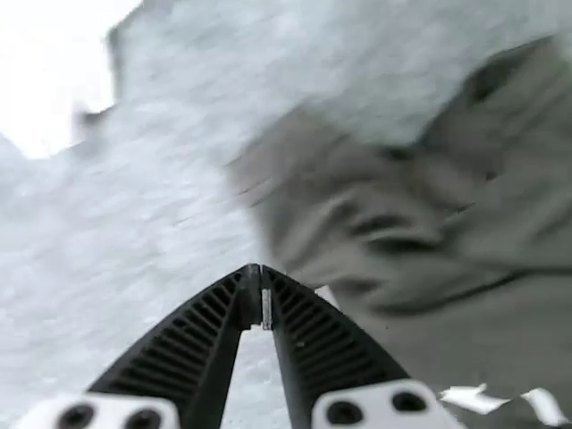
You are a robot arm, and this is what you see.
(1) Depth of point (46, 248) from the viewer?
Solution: 177 mm.
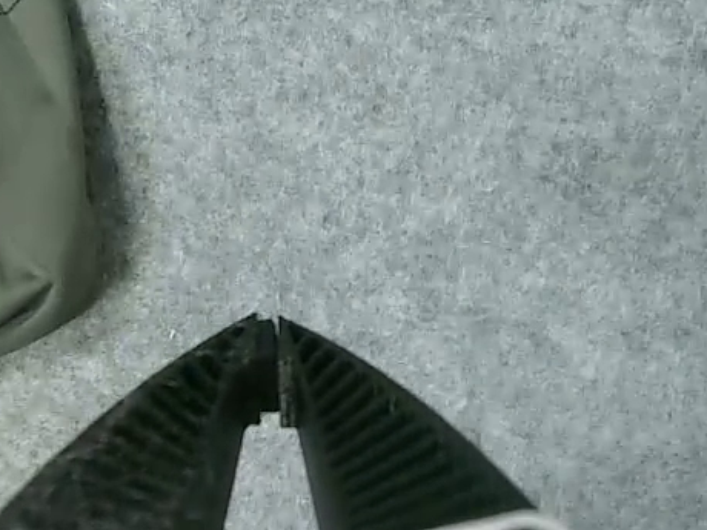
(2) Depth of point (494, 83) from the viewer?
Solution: 240 mm.
